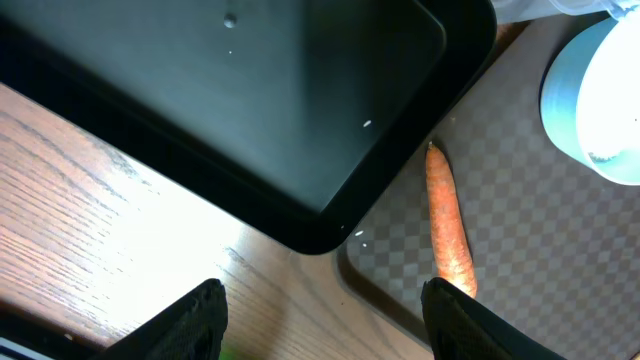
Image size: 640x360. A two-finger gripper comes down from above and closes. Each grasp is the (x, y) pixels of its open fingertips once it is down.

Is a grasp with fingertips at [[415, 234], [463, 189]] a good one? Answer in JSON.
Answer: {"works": true}

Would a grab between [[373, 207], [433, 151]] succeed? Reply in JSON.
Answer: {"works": false, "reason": "finger_hits_object"}

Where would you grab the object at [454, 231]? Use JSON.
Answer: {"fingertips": [[412, 227], [466, 209]]}

